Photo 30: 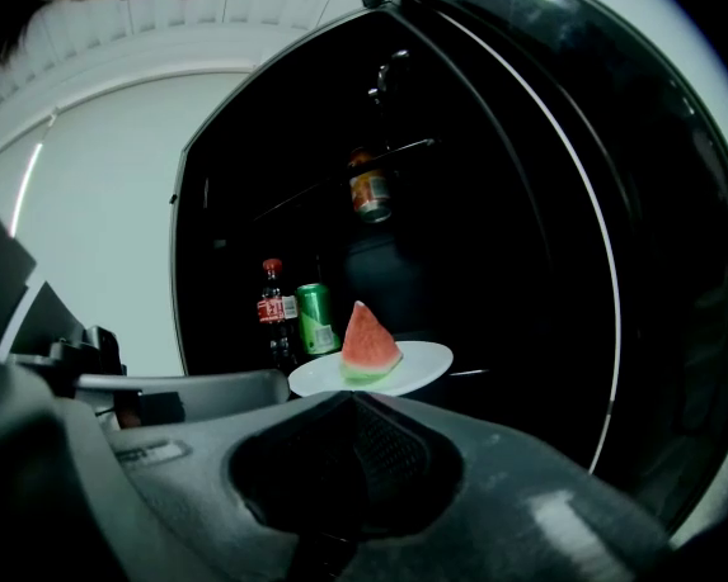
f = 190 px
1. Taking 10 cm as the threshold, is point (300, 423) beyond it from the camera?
Nope
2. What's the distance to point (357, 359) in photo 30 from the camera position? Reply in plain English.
That's 17.4 cm.
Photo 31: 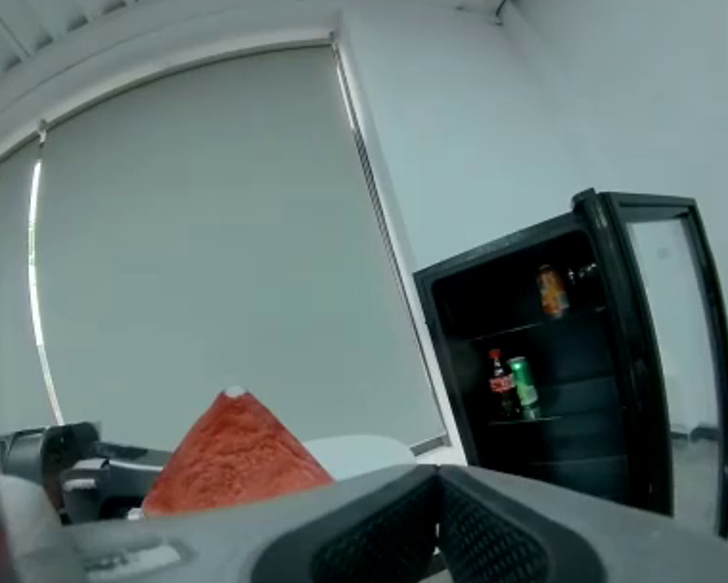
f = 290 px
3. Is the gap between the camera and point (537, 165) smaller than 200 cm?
Yep
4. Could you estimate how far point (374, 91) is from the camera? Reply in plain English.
Its depth is about 113.5 cm.
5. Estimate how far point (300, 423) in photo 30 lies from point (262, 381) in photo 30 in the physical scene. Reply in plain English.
Roughly 4.3 cm.
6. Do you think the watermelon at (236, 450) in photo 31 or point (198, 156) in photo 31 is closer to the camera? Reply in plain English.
The watermelon at (236, 450) in photo 31 is in front.
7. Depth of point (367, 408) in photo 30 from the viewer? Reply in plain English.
About 8.9 cm from the camera.
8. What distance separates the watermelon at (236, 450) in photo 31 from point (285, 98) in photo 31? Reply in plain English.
Estimated: 161.7 cm.
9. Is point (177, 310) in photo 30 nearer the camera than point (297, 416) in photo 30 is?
Nope
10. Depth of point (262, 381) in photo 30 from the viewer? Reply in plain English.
Approximately 9.5 cm.
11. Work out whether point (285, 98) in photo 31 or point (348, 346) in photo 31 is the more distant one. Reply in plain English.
My answer is point (285, 98) in photo 31.
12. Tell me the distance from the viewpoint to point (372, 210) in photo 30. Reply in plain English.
Around 26.9 cm.
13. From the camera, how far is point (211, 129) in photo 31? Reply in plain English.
I'd estimate 126.7 cm.
